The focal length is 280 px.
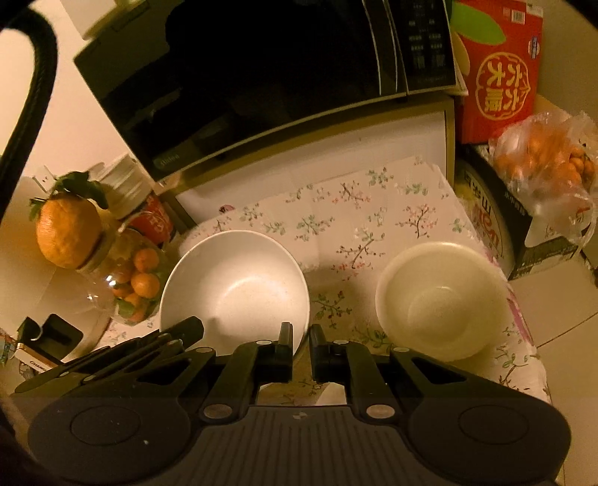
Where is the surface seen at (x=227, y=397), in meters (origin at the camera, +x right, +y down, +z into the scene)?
(-0.018, 0.032, 0.060)

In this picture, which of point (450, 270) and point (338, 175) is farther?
point (338, 175)

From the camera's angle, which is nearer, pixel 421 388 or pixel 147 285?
pixel 421 388

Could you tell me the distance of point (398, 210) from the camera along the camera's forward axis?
0.342 meters

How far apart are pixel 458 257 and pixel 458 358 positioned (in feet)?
0.316

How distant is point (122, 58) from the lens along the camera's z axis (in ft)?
0.680

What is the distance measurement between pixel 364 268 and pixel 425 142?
0.256 metres

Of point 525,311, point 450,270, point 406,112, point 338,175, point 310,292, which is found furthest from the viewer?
point 525,311

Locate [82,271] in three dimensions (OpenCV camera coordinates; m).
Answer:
(-0.300, 0.011, 0.293)

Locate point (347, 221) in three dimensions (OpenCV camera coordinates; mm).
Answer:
(61, -56, 360)

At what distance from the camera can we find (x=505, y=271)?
20.54 inches

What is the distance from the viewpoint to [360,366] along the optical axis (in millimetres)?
78

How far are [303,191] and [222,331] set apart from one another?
28.7 cm

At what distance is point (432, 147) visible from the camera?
0.396 metres

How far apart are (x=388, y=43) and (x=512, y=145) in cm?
36.0

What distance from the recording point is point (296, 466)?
1.56 inches

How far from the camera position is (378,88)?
278 mm

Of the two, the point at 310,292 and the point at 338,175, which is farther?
the point at 338,175

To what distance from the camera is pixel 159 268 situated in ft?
1.223

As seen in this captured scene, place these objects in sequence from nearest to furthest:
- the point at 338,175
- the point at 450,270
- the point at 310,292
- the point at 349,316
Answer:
the point at 450,270, the point at 349,316, the point at 310,292, the point at 338,175

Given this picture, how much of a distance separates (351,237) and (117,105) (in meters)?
0.354

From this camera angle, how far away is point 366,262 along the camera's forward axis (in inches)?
12.22

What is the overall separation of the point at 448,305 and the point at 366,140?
0.902 feet
